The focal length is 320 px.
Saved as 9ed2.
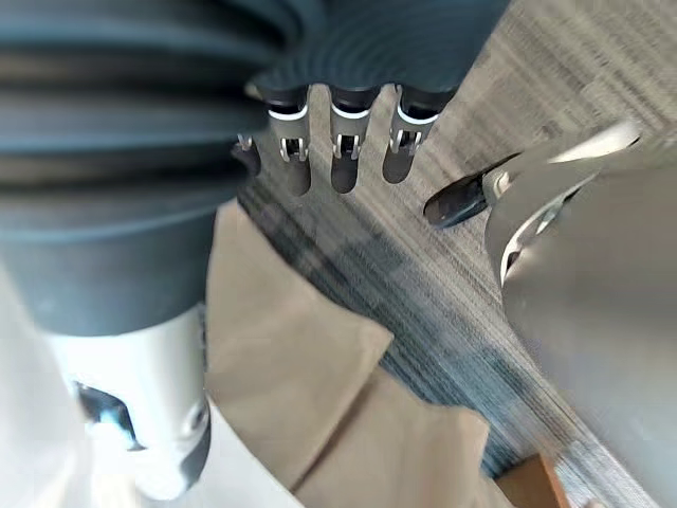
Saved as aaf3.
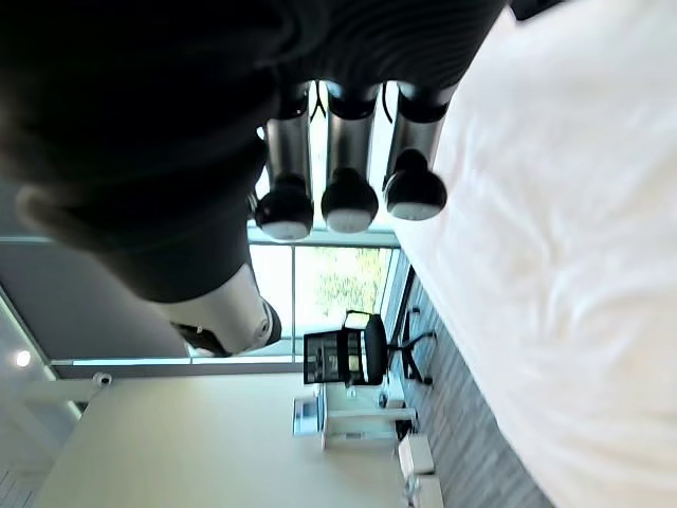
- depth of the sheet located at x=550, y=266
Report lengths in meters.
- About 0.361 m.
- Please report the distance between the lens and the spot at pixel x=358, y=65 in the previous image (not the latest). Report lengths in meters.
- Around 0.072 m.
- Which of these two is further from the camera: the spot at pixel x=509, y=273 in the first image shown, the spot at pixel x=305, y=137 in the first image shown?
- The spot at pixel x=509, y=273 in the first image shown is the farther one.
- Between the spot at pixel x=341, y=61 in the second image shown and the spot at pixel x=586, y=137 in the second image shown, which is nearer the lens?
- Pretty sure it's the spot at pixel x=341, y=61 in the second image shown.
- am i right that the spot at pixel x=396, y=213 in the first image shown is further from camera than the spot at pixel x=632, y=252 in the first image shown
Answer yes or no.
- yes
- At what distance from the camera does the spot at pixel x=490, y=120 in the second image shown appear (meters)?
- Looks like 0.463 m.
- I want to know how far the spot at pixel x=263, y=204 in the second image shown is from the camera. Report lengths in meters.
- 0.126 m, roughly.
